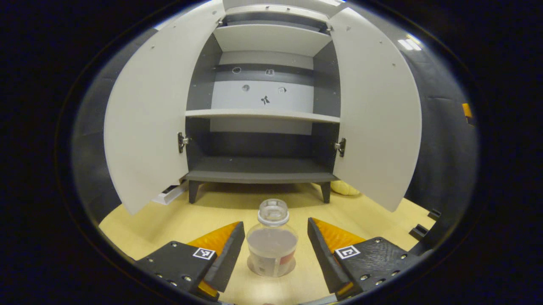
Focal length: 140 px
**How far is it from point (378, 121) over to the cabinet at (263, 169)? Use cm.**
That's roughly 37.4 centimetres.

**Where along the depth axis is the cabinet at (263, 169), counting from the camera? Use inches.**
17.5 inches or so.

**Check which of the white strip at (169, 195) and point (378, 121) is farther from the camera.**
The white strip at (169, 195) is the farther one.

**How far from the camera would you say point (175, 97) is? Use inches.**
Around 10.2 inches.

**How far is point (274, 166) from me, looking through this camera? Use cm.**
Maybe 48.1 centimetres.

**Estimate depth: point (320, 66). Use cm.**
Approximately 48.1 centimetres.

